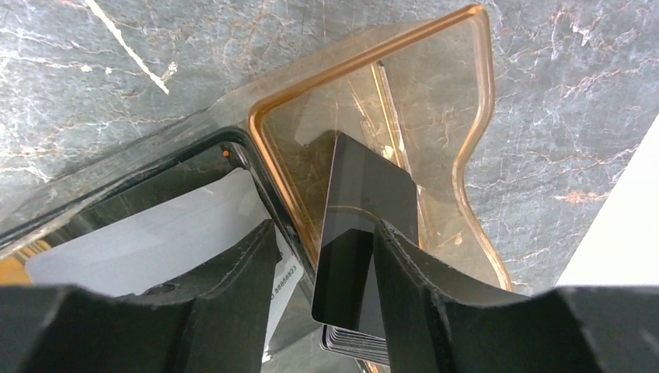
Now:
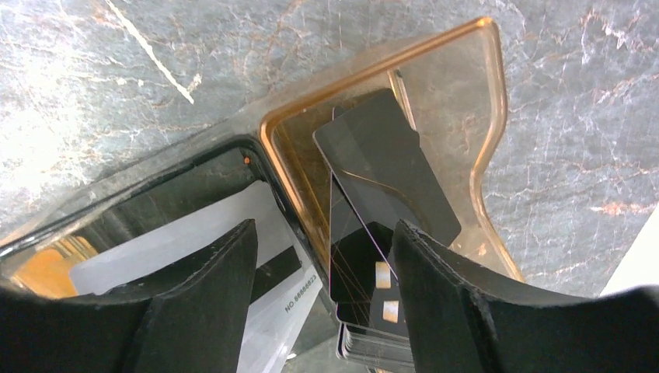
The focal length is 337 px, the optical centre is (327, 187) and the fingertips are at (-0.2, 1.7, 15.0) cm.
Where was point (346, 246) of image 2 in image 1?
[337, 244]
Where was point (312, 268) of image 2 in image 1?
[294, 260]
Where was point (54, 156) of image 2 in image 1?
[6, 152]
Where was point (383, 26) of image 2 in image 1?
[367, 16]
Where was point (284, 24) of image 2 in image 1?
[266, 11]
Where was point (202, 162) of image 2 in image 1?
[186, 158]
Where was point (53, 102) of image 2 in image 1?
[3, 90]
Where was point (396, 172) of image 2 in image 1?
[382, 165]
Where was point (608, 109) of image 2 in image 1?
[573, 104]
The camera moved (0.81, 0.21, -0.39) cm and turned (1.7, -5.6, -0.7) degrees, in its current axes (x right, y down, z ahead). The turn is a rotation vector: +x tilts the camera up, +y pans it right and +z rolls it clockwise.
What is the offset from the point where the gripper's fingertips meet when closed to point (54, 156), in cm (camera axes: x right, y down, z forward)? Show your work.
Match in image 1: (6, 152)
Lens distortion: small, but there's too little parallax to triangulate reliably
Depth by eye ≈ 13.8 cm
Right of the camera ≈ -11.4 cm
Down from the camera ≈ -1.3 cm
From the fingertips = (right, down, depth) - fingertips = (-11.4, -1.3, 13.8) - (-0.2, 1.7, 15.0) = (-11.2, -3.0, -1.2) cm
If I closed now, would that point be between the fingertips? no
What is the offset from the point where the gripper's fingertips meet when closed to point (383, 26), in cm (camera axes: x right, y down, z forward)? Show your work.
Match in image 1: (367, 16)
Lens distortion: small
Without the rotation = (367, 16) rotated by (-1.7, 5.6, 0.7) degrees = (402, 26)
Disparity in x = 402 - 383 = 19 px
Pixels from centre = 402 - 327 = 75 px
Depth = (focal length * move right - pixels from centre * move ahead) / disparity = (337 * 0.81 - 75 * (-0.39)) / 19 = (272.97 - (-29.25)) / 19 = 302.22 / 19 = 15.9 cm
Right of the camera = (x - centre x) * depth / focal length = (383 - 327) * 15.9 / 337 = 2.6 cm
Down from the camera = (y - centre y) * depth / focal length = (26 - 187) * 15.9 / 337 = -7.6 cm
From the fingertips = (right, down, depth) - fingertips = (2.6, -7.6, 15.9) - (-0.2, 1.7, 15.0) = (2.8, -9.3, 0.9) cm
If I closed now, would that point be between the fingertips? no
